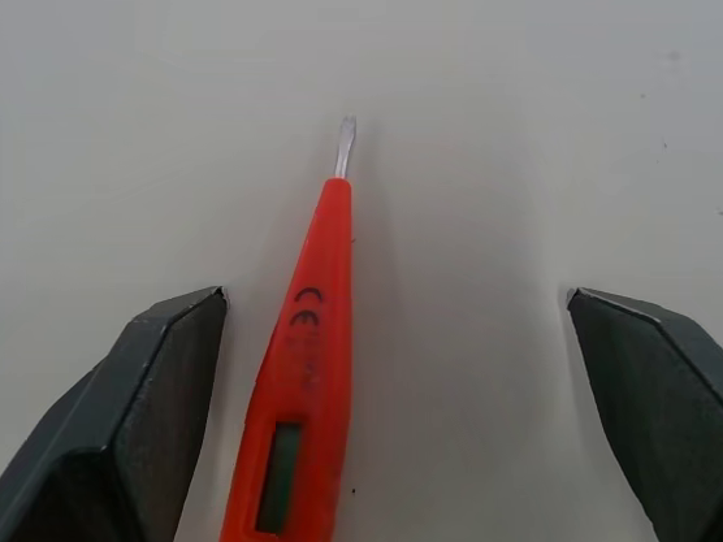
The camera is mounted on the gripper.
What's the z-distance of the slim orange screwdriver from the camera? Use cm. 8.2 cm
Estimate how far from the lens pixel column 541, row 406 is. Use cm. 9.5 cm
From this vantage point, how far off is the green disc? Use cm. not in the image
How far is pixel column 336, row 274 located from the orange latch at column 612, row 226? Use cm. no orange latch in this image
distance from pixel column 636, row 521 to pixel column 224, row 234? Use cm. 9.3 cm
